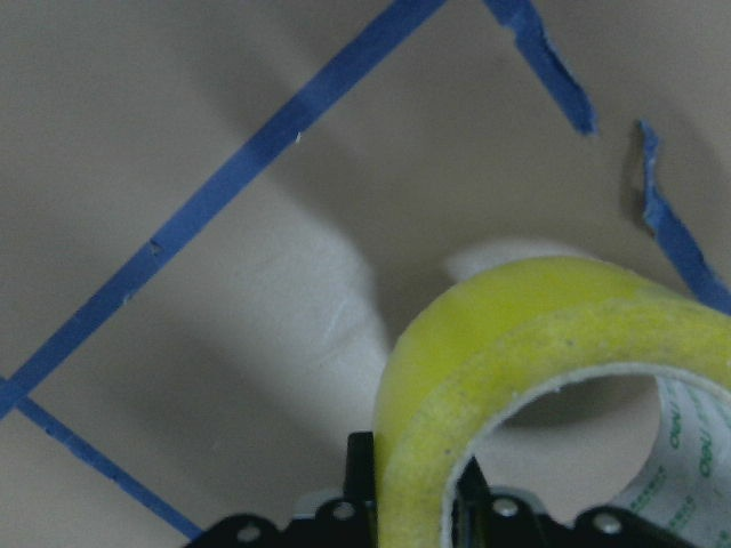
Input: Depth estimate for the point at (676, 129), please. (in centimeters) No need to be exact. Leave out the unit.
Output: 16
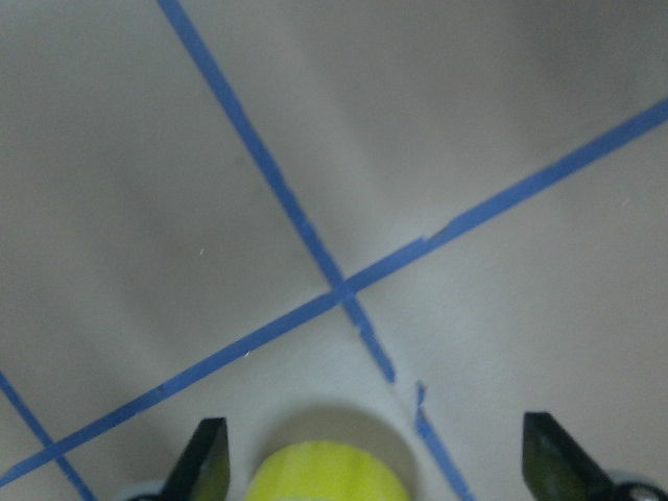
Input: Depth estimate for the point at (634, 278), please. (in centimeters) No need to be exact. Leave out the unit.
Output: 25
